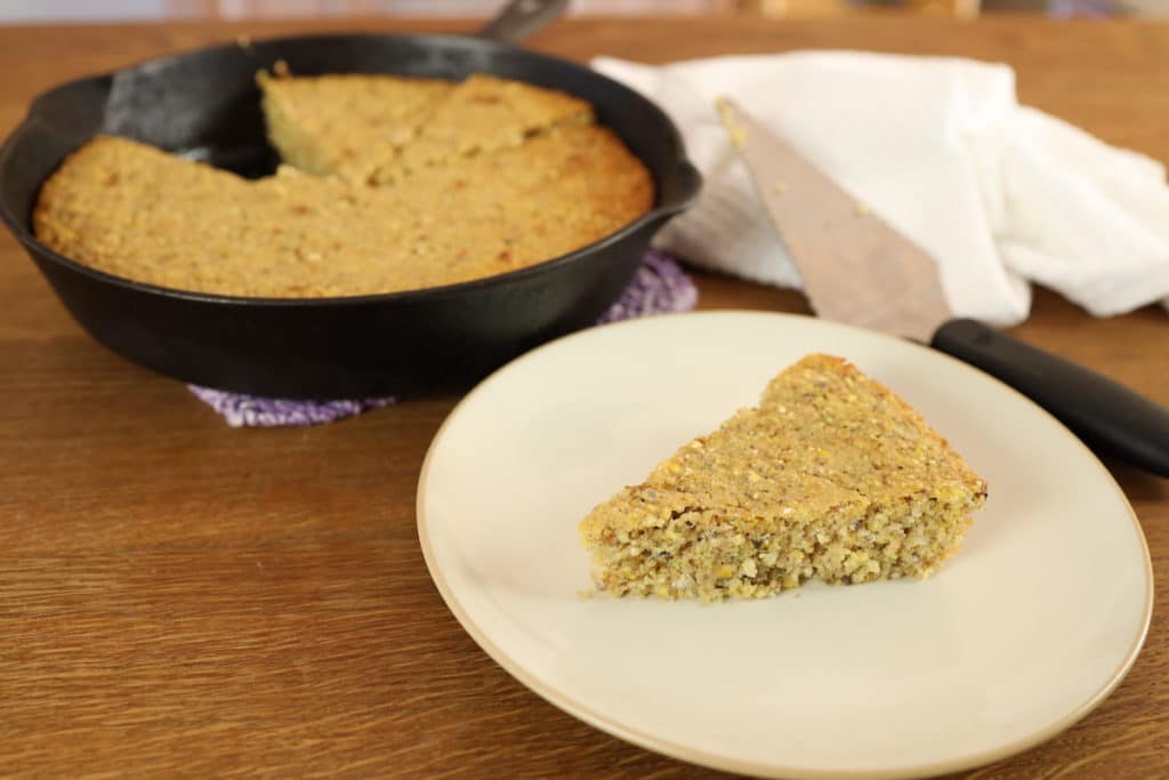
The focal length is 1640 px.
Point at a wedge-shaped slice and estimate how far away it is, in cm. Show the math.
Position in the image: (790, 498)
Edges: (587, 544), (956, 456)
Size in the image = sqrt((956 - 587)**2 + (544 - 456)**2) = 379 px
True size ~ 10.6 cm
Depth = focal length * true size / size in the image = 1640 * 10.6 / 379 = 45.9 cm
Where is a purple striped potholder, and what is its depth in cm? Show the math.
Position in the image: (633, 302)
Edges: (230, 425), (688, 281)
Size in the image = sqrt((688 - 230)**2 + (425 - 281)**2) = 480 px
True size ~ 17.2 cm
Depth = focal length * true size / size in the image = 1640 * 17.2 / 480 = 58.8 cm
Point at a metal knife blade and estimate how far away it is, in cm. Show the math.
Position in the image: (839, 240)
Edges: (718, 104), (930, 336)
Size in the image = sqrt((930 - 718)**2 + (336 - 104)**2) = 314 px
True size ~ 11.3 cm
Depth = focal length * true size / size in the image = 1640 * 11.3 / 314 = 59.0 cm
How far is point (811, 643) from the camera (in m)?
0.445
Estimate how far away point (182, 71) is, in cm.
64.7
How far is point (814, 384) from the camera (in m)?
0.495
